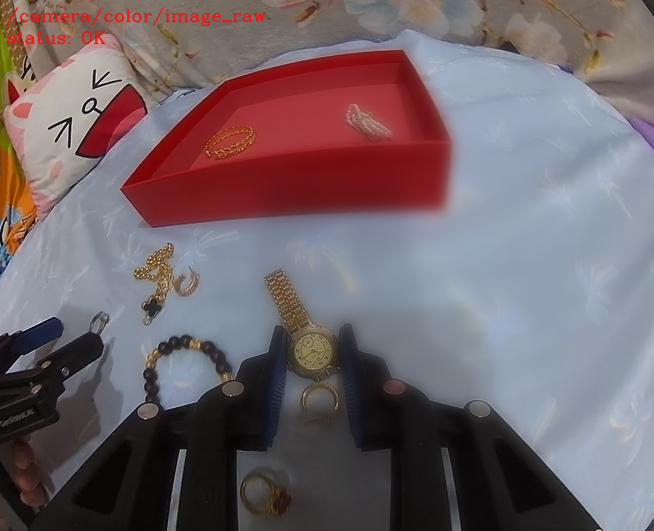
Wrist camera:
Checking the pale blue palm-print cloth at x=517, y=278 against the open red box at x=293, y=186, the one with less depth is the pale blue palm-print cloth.
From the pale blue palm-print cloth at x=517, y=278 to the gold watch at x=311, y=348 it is 11.3cm.
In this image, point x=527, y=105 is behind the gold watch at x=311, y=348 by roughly 10.1cm.
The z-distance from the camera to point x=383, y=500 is 8.0cm.
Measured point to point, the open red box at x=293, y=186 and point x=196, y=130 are 19.4cm apart.
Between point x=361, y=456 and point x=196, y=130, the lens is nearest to point x=361, y=456.
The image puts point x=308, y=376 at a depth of 11.7cm.
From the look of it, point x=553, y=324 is 10.7cm from the camera.
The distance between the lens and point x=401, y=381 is 7.8cm.
